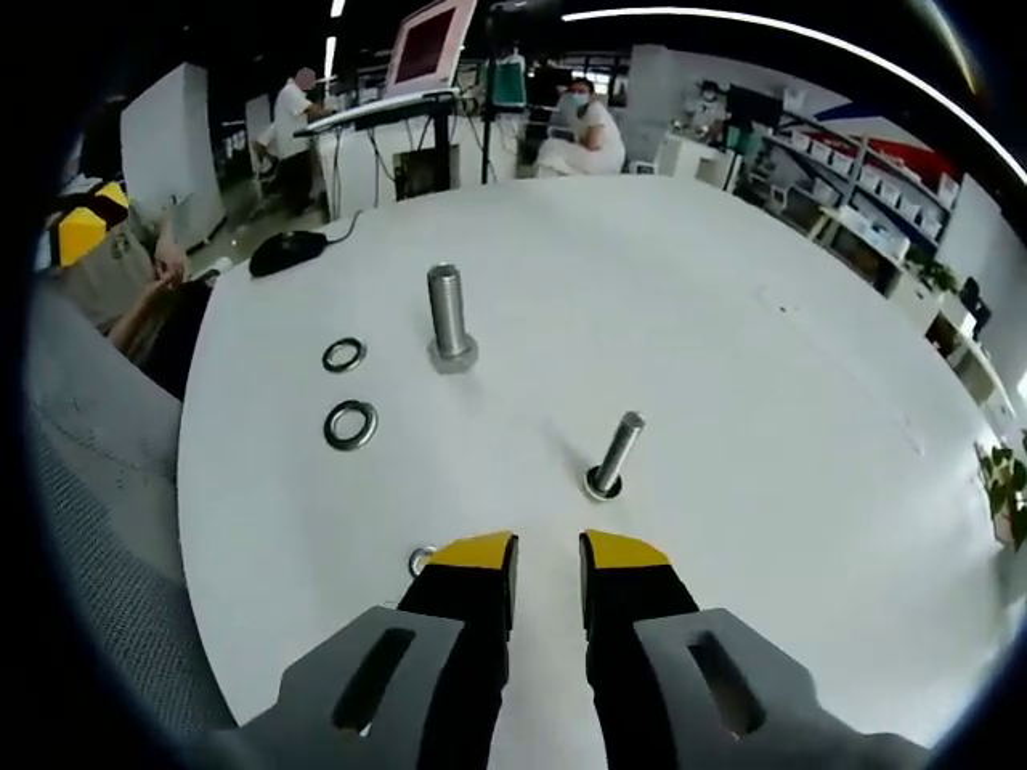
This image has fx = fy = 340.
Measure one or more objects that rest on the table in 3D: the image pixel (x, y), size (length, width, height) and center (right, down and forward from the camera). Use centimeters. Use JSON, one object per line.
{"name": "silver metal bolt", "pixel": [604, 482], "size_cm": [1.7, 1.1, 6.1], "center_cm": [4.4, 3.6, 14.1]}

